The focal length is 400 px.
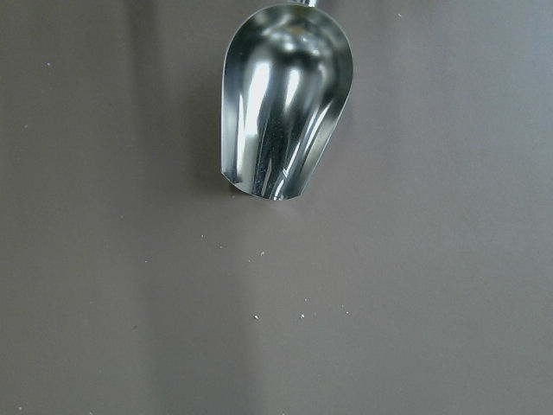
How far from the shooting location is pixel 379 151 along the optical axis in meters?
0.335

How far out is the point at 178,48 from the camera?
341 millimetres

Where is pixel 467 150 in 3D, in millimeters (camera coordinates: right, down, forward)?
(158, -46, 331)

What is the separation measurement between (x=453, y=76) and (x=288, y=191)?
166 millimetres

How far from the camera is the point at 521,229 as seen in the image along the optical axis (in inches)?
13.00

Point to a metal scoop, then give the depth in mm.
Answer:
(285, 104), 314 mm

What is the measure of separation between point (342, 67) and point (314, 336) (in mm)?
221

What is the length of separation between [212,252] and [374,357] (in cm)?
16.5

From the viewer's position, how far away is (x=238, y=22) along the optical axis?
33.8 centimetres

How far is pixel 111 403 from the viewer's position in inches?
13.91

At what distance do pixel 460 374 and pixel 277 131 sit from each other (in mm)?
254

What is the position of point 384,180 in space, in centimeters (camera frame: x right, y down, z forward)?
(8.9, -2.2, 33.5)

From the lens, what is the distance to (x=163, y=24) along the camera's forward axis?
34.2cm

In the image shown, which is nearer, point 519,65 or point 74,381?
point 519,65

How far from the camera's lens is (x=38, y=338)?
355 mm

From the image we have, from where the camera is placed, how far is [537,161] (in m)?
0.328

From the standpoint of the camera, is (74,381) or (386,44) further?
(74,381)
